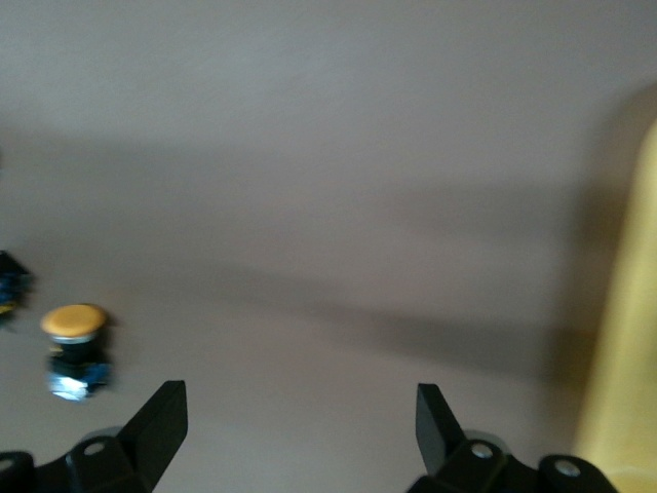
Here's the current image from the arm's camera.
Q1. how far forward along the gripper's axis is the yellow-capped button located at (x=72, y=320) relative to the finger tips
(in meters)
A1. 0.158

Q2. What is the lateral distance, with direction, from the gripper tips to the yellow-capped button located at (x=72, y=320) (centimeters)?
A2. left by 19.9

